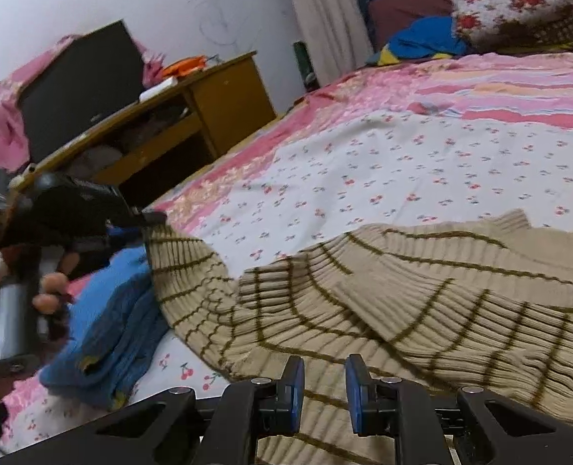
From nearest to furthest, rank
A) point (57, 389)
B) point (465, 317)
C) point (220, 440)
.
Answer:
1. point (220, 440)
2. point (465, 317)
3. point (57, 389)

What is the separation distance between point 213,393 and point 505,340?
20.8 centimetres

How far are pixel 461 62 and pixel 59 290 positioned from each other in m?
1.088

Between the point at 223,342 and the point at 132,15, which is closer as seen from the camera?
the point at 223,342

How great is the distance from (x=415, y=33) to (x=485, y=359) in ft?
6.311

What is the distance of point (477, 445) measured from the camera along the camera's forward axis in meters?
0.059

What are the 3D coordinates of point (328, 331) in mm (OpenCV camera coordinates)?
(28, 67, 245)

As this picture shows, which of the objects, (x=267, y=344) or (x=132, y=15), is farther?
(x=132, y=15)

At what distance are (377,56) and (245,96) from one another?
0.838 metres

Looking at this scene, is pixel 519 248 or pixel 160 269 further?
pixel 160 269

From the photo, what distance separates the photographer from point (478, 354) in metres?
0.176

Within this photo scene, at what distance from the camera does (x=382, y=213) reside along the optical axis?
0.382m

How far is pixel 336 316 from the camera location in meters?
0.257

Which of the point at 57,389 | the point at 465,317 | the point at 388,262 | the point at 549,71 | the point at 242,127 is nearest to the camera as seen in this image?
the point at 465,317

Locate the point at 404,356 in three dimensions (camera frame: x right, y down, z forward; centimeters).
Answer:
(6.7, 7.0, 19.7)

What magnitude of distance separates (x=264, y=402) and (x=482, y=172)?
39.4cm

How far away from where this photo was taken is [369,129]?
55.3cm

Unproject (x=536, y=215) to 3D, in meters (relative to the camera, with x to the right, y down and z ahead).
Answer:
(0.230, -0.022, 0.292)

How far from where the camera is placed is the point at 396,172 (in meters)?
0.456

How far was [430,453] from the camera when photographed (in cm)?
5.5

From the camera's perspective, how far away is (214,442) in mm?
62

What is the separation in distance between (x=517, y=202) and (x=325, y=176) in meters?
0.236

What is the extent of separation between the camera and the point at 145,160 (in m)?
1.181
